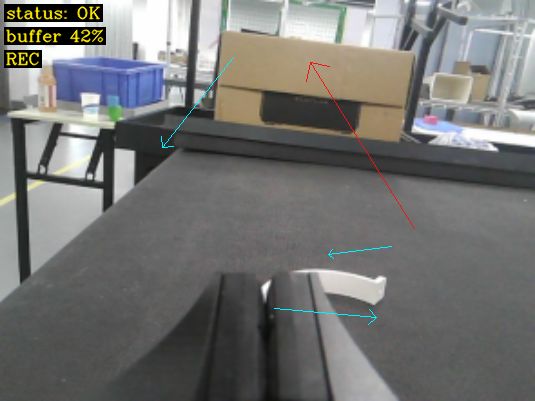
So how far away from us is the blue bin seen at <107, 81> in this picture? approx. 150.9 cm
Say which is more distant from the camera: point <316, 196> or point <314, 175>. point <314, 175>
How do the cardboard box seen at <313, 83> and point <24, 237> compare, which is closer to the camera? the cardboard box seen at <313, 83>
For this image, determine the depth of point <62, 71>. approx. 151.5 cm
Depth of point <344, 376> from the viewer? approx. 7.5 cm
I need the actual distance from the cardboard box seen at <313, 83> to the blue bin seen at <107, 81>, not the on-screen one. approx. 88.5 cm
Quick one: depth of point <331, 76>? approx. 95.6 cm
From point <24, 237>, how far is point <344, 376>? approx. 175.8 cm
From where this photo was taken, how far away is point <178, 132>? approx. 97.8 cm
